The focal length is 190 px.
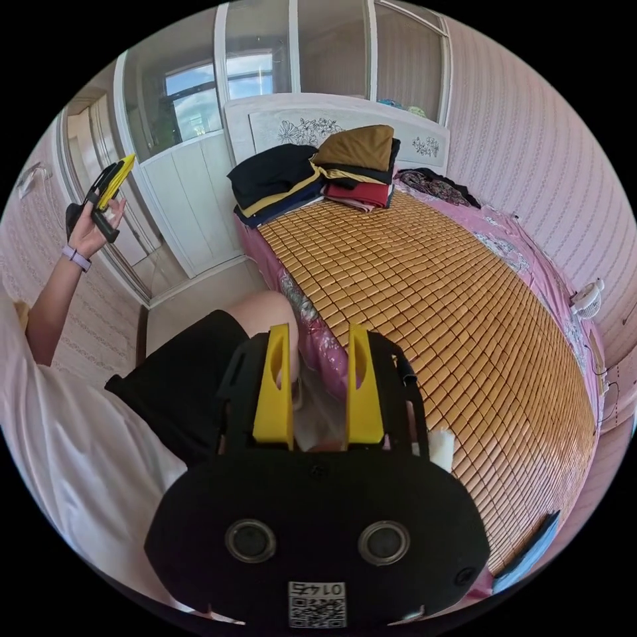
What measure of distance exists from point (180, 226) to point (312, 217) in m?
0.782

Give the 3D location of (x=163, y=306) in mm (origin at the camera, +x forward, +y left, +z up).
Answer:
(986, 1039, 117)

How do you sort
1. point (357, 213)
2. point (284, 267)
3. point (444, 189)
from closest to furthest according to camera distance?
point (284, 267) < point (357, 213) < point (444, 189)

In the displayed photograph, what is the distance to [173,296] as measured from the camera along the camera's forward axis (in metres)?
1.021

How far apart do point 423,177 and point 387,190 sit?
750 millimetres

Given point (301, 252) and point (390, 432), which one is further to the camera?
point (301, 252)

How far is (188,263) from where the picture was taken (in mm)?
961

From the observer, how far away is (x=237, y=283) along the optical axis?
1039 millimetres

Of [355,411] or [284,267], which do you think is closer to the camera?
[355,411]

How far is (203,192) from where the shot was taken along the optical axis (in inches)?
28.24

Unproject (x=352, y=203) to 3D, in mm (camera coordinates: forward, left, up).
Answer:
(625, -128, 467)

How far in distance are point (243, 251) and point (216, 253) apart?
0.583 feet

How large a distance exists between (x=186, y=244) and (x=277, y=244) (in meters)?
0.773

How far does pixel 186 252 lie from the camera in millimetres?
905

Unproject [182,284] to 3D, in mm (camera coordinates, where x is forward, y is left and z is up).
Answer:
(1053, 927, 273)

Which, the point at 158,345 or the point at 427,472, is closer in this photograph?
the point at 427,472

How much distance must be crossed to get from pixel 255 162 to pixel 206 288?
0.796m

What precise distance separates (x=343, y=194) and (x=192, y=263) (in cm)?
97.1

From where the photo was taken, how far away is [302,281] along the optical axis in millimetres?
442

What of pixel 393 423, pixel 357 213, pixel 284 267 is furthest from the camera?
pixel 357 213

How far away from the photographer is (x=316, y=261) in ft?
1.568

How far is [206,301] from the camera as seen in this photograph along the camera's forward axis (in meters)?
0.991

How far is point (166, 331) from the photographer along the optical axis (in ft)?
2.989
